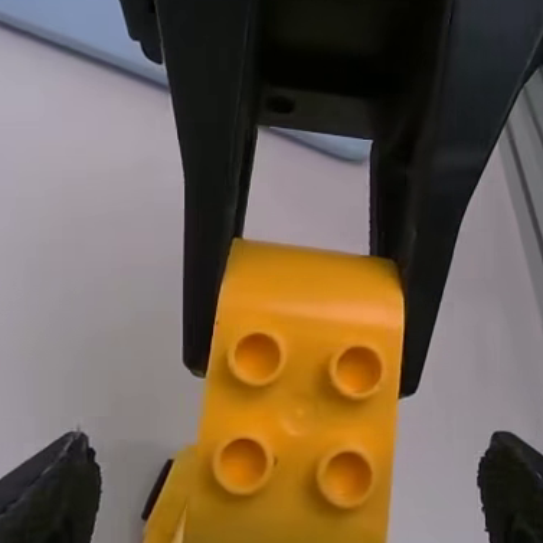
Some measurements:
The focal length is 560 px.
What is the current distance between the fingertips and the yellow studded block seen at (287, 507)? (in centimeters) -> 1.0
